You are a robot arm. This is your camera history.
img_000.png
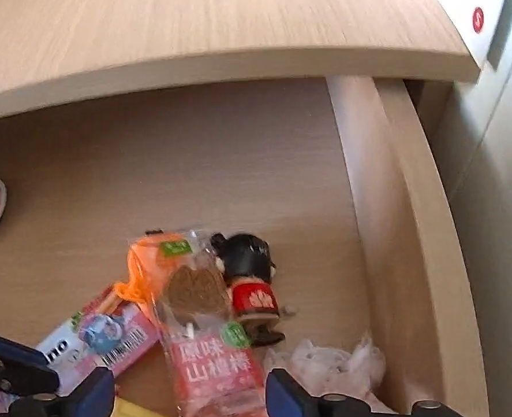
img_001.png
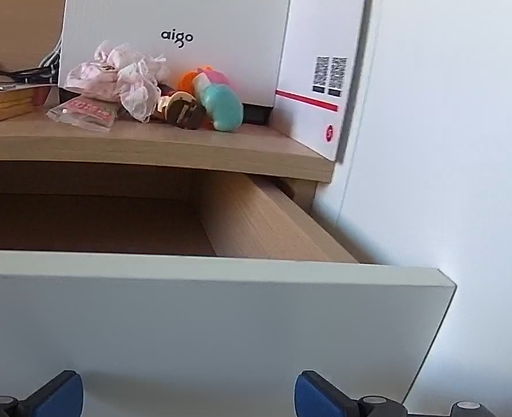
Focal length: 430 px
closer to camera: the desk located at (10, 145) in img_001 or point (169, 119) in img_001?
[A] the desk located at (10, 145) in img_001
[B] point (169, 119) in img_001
A
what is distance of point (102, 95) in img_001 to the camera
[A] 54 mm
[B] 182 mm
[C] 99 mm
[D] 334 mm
D
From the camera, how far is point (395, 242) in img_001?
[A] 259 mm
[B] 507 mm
A
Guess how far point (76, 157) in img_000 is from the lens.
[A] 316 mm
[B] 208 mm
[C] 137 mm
A
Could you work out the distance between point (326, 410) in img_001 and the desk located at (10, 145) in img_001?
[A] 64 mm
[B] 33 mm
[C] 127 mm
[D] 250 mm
D
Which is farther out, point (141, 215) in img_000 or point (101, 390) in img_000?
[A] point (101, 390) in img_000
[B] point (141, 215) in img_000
B
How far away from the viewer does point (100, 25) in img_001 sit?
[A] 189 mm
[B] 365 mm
B
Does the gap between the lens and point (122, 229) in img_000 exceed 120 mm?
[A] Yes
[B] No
A
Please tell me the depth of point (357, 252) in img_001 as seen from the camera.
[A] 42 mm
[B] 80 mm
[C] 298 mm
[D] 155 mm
C
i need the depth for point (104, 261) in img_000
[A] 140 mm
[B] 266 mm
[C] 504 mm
B
